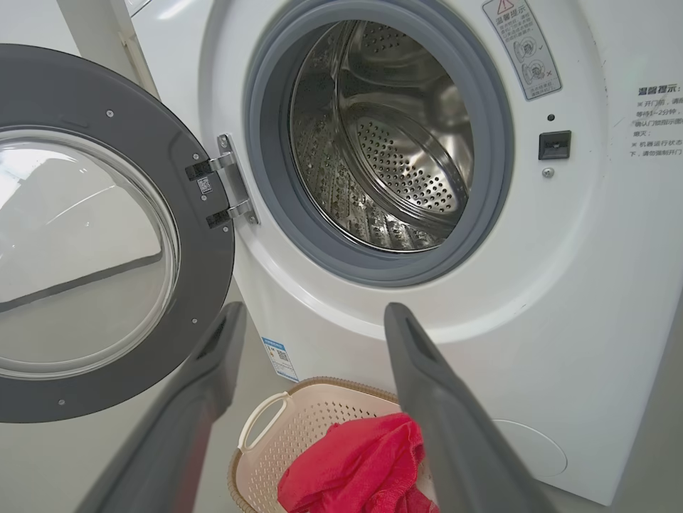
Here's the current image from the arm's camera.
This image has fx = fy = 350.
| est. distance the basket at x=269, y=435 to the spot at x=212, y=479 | 17.8 centimetres |
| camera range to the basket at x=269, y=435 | 48.6 centimetres |
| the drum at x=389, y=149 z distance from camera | 63.3 centimetres |
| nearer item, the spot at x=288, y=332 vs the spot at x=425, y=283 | The spot at x=425, y=283 |
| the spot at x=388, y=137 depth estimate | 62.4 centimetres |
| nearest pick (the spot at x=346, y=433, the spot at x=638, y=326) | The spot at x=638, y=326 |
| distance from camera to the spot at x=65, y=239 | 36.3 centimetres |
